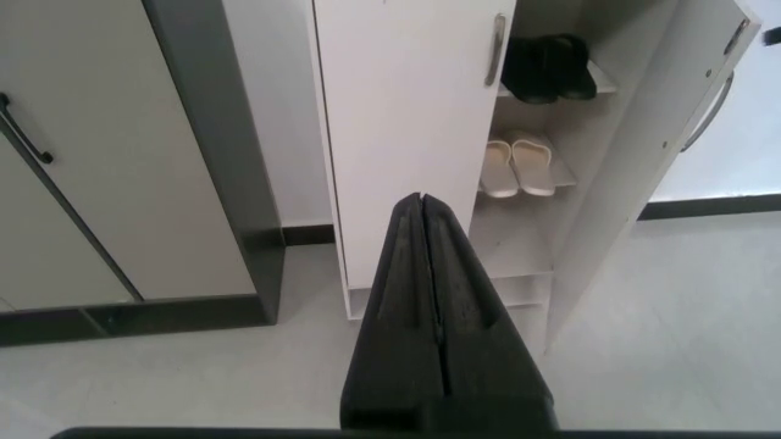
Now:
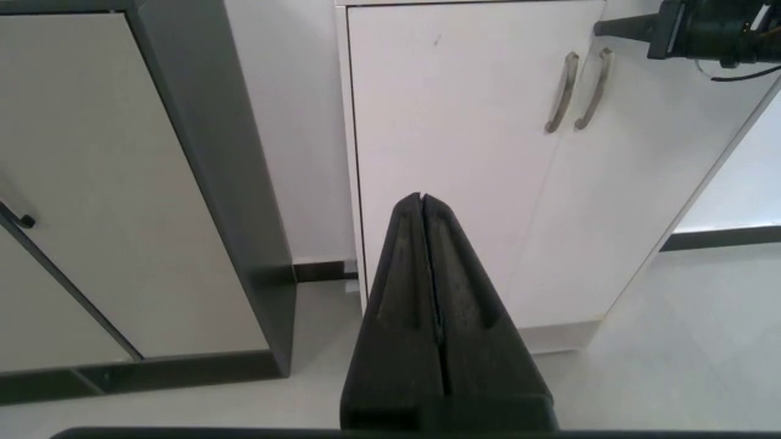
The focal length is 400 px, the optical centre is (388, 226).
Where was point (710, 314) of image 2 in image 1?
[667, 279]
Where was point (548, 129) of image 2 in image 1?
[487, 83]
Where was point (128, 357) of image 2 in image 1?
[131, 298]
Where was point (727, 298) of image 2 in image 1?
[684, 266]
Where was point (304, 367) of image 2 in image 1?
[290, 317]
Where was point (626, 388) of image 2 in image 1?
[583, 341]
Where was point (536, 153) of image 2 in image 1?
[478, 105]
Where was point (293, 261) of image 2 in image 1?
[281, 224]
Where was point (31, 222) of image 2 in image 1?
[49, 158]
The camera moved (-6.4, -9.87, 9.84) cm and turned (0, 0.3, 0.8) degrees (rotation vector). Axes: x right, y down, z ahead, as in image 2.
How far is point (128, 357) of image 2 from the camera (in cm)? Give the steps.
In image 1: (131, 298)
Lens distortion: small
With the camera's turn undone = (131, 298) rotated by (0, -0.3, -0.8) degrees = (129, 302)
Parallax in y = 302 - 357 = -55 px
Pixels from centre = 302 - 226 = 76 px
Depth = (focal length · move down - pixels from centre · move ahead) / parallax = (400 · (-9.87) - 76 · 9.84) / (-55) = (-3948 - 747.84) / (-55) = -4695.84 / (-55) = 85.4 cm
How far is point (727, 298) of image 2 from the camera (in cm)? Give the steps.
In image 1: (684, 266)
Lens distortion: small
With the camera's turn undone = (684, 266) rotated by (0, -0.3, -0.8) degrees = (681, 262)
Parallax in x = 681 - 727 = -46 px
Pixels from centre = 681 - 388 = 293 px
Depth = (focal length · move right - pixels from centre · move ahead) / parallax = (400 · (-6.4) - 293 · 9.84) / (-46) = (-2560 - 2883.12) / (-46) = -5443.12 / (-46) = 118.3 cm
